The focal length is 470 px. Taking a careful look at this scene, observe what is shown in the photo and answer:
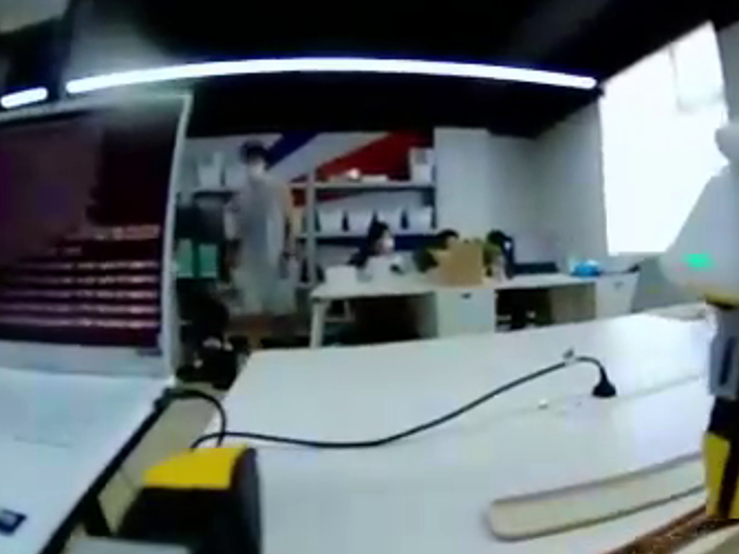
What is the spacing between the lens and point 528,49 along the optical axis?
136.09 inches

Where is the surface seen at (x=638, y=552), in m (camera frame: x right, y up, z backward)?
(0.161, -0.190, -0.229)

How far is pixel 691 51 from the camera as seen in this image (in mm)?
2598

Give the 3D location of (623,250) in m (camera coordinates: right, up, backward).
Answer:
(2.251, 0.226, -3.688)

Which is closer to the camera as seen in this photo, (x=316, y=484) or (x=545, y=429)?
(x=316, y=484)

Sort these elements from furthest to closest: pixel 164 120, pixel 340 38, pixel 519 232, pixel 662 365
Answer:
pixel 519 232, pixel 340 38, pixel 662 365, pixel 164 120

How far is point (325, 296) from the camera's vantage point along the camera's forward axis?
3.051 metres

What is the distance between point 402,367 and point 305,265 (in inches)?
161.93

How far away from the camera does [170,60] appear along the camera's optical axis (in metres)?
3.521

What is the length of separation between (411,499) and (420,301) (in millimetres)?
2819

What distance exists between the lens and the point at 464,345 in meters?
1.042

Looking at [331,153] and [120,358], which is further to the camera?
[331,153]

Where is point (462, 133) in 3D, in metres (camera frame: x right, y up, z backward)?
(1.032, 1.668, -5.127)

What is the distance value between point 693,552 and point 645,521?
0.056m

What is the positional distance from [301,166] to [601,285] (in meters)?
3.431

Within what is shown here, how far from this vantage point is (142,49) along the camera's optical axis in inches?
128.46

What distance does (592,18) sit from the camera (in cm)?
279.4

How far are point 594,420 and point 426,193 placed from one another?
15.470 ft

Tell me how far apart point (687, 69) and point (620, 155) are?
43.20 inches

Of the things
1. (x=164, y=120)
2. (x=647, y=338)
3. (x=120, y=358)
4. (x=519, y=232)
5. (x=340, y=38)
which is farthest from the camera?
(x=519, y=232)

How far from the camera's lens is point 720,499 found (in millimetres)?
177

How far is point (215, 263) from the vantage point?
3590 millimetres

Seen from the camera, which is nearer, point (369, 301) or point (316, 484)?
point (316, 484)
